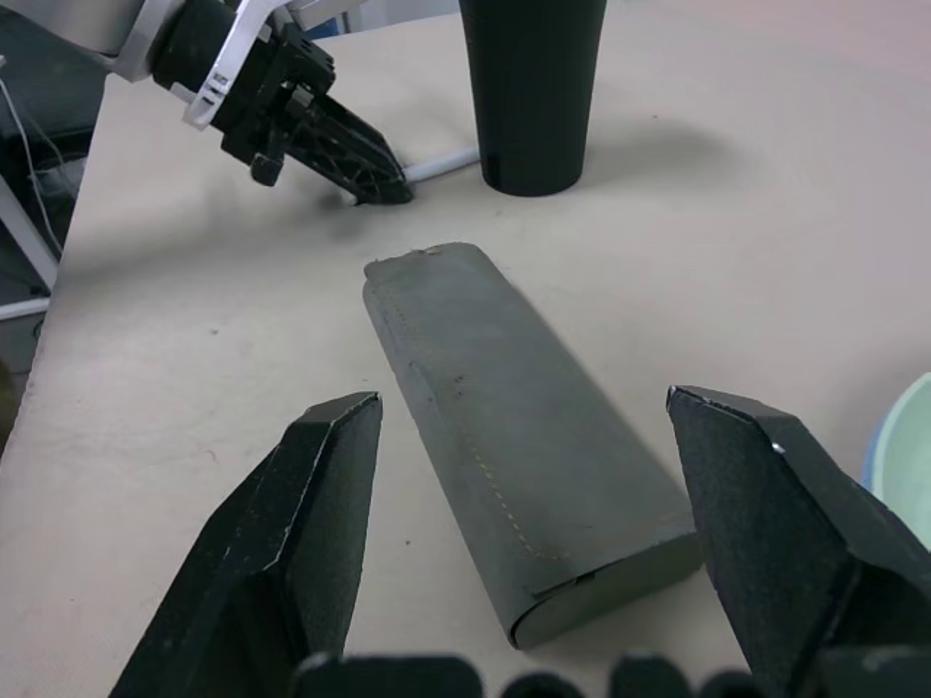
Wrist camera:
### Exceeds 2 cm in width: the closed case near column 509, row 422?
Yes.

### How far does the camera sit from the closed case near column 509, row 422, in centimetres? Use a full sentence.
Seen from the camera, the closed case near column 509, row 422 lies at a depth of 17 cm.

